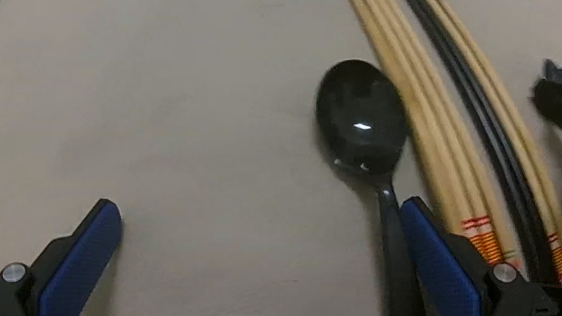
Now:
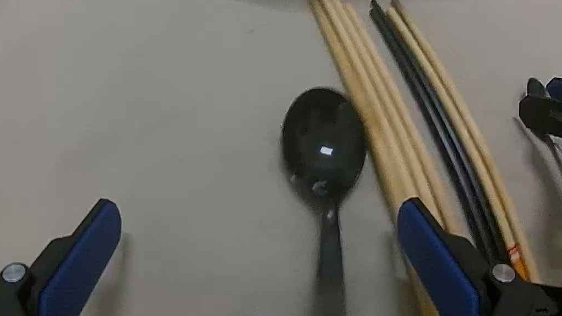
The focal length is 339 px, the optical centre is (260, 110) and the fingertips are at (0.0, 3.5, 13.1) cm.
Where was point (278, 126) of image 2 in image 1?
[310, 99]
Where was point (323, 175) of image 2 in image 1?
[361, 151]
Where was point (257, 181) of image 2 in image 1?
[281, 161]
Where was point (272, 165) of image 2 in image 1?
[303, 141]
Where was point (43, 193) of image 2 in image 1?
[49, 183]
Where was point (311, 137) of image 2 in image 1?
[345, 111]
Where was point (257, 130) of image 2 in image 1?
[283, 108]
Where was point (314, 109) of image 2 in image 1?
[346, 83]
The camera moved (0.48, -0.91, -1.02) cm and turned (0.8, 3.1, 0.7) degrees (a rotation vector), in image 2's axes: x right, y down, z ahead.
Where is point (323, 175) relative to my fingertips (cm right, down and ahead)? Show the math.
Match in image 1: (361, 151)
Lens distortion: small
Corrected for the turn = (361, 151) rotated by (-0.8, -3.1, -0.7) degrees = (342, 154)
Disparity in y = 154 - 175 = -21 px
Pixels from centre = 154 - 110 = 44 px
Depth = (focal length * move down - pixels from centre * move ahead) / disparity = (339 * (-0.91) - 44 * (-1.02)) / (-21) = (-308.49 - (-44.88)) / (-21) = -263.61 / (-21) = 12.6 cm
Right of the camera = (x - centre x) * depth / focal length = (323 - 260) * 12.6 / 339 = 2.3 cm
Down from the camera = (y - centre y) * depth / focal length = (175 - 110) * 12.6 / 339 = 2.4 cm
Offset = (right, down, depth) - fingertips = (2.3, 2.4, 12.6) - (0.0, 3.5, 13.1) = (2.3, -1.1, -0.5) cm
Would the fingertips close on that exact spot? maybe
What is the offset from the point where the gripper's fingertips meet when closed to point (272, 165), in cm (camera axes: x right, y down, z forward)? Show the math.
Match in image 1: (303, 141)
Lens distortion: small
Corrected for the turn = (303, 141) rotated by (-0.8, -3.1, -0.7) degrees = (285, 145)
Disparity in y = 145 - 165 = -20 px
Pixels from centre = 145 - 110 = 35 px
Depth = (focal length * move down - pixels from centre * move ahead) / disparity = (339 * (-0.91) - 35 * (-1.02)) / (-20) = (-308.49 - (-35.7)) / (-20) = -272.79 / (-20) = 13.6 cm
Right of the camera = (x - centre x) * depth / focal length = (272 - 260) * 13.6 / 339 = 0.5 cm
Down from the camera = (y - centre y) * depth / focal length = (165 - 110) * 13.6 / 339 = 2.2 cm
Offset = (right, down, depth) - fingertips = (0.5, 2.2, 13.6) - (0.0, 3.5, 13.1) = (0.5, -1.3, 0.5) cm
Would the fingertips close on that exact spot? maybe
